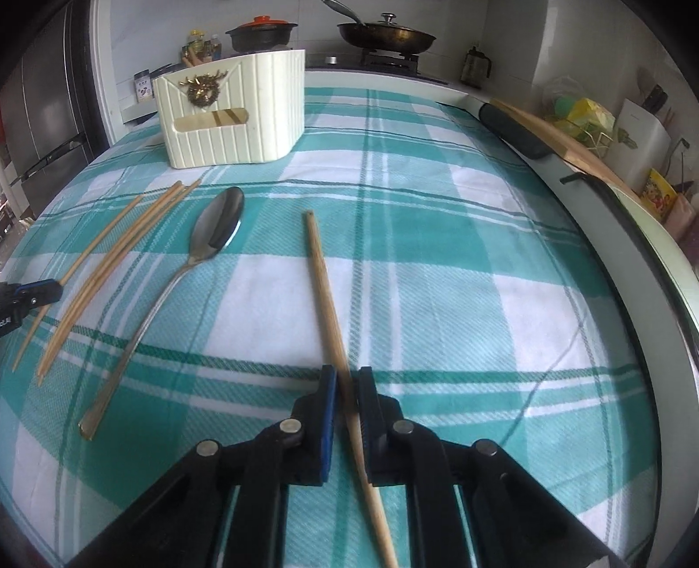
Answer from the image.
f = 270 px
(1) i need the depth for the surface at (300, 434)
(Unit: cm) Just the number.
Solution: 7.2
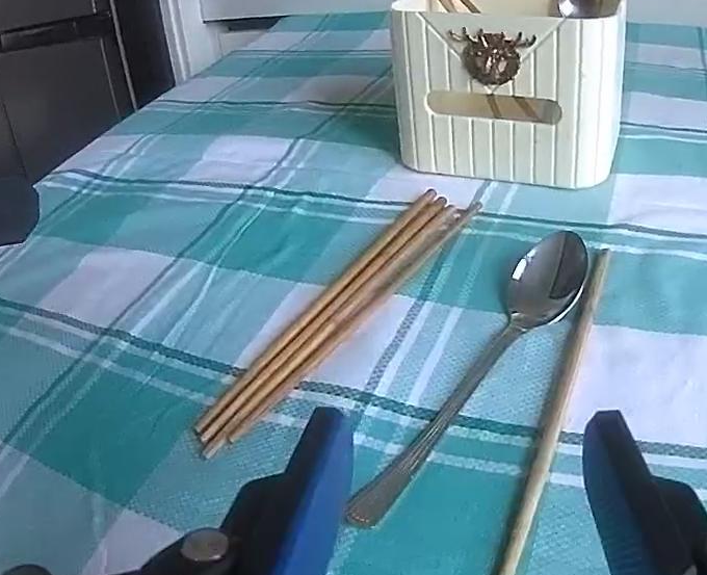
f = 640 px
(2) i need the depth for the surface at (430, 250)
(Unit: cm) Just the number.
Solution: 39.2
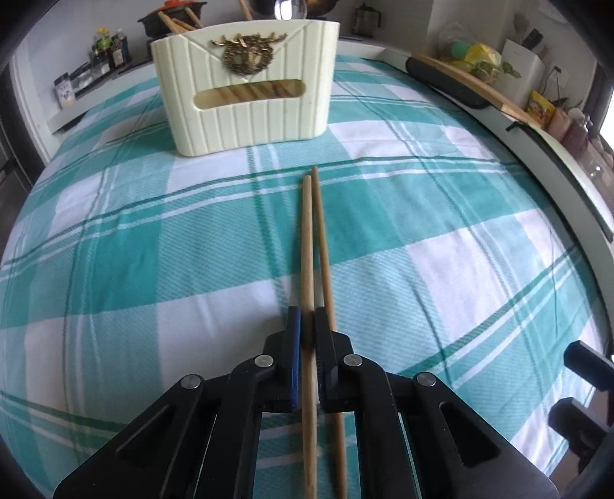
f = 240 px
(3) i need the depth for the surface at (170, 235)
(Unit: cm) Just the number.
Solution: 15.2
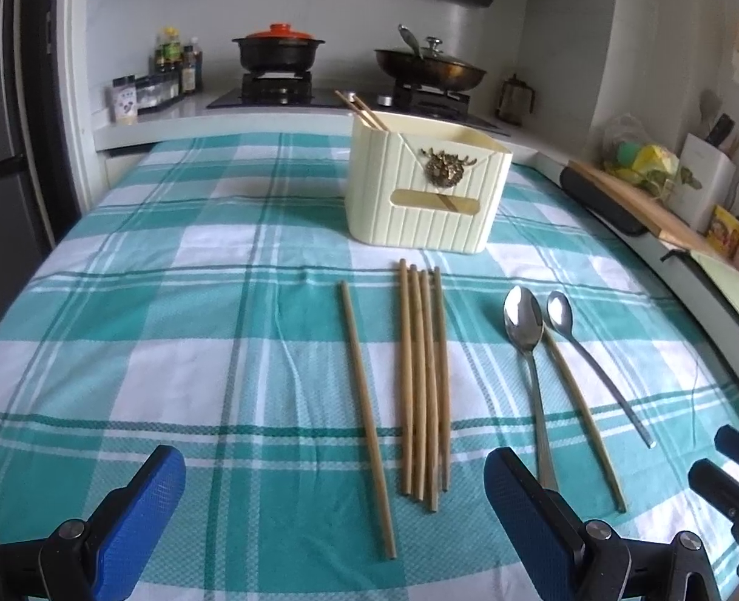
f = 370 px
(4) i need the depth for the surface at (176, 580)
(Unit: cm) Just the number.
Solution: 12.5
